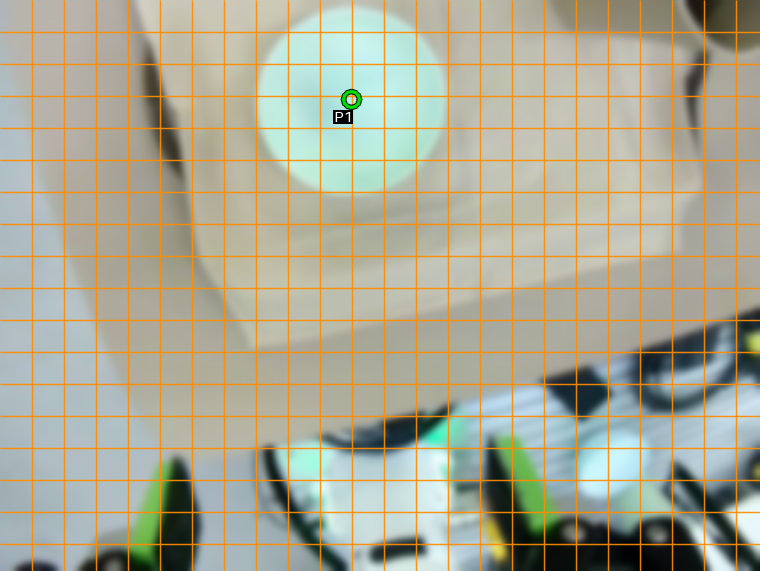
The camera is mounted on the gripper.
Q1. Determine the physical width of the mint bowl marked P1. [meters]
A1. 0.116m

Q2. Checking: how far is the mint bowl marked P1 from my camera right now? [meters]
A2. 0.328m

